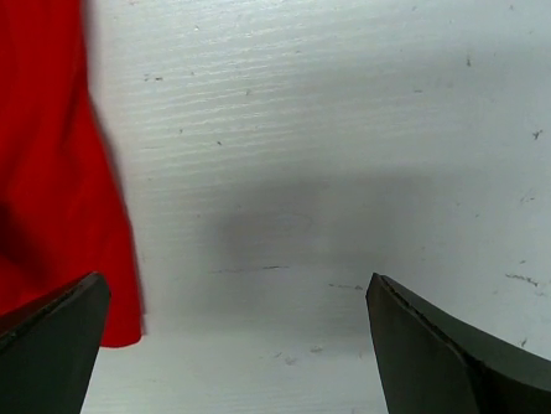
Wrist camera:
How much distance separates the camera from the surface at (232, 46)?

The surface at (232, 46) sits about 191 millimetres away.

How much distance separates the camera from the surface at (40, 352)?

The surface at (40, 352) sits about 100 millimetres away.

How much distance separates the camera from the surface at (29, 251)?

The surface at (29, 251) sits about 224 millimetres away.

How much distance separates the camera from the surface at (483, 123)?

The surface at (483, 123) sits about 196 millimetres away.

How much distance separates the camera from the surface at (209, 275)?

The surface at (209, 275) sits about 232 millimetres away.

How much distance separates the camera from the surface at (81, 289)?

The surface at (81, 289) sits about 126 millimetres away.

